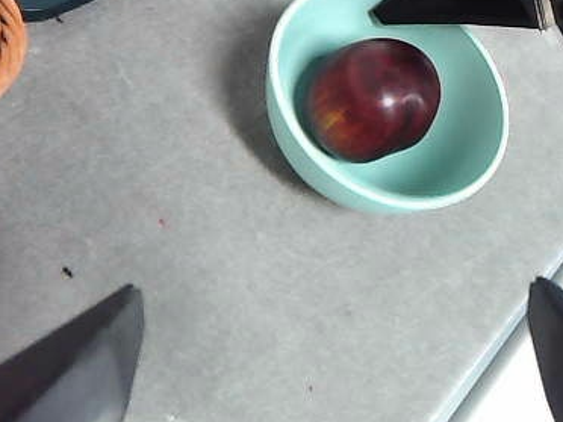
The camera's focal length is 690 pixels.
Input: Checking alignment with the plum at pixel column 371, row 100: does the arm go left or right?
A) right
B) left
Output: A
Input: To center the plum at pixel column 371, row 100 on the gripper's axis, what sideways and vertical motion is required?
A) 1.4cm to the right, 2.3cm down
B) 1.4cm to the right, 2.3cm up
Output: A
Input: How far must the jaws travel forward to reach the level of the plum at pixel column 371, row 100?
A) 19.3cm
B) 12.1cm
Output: A
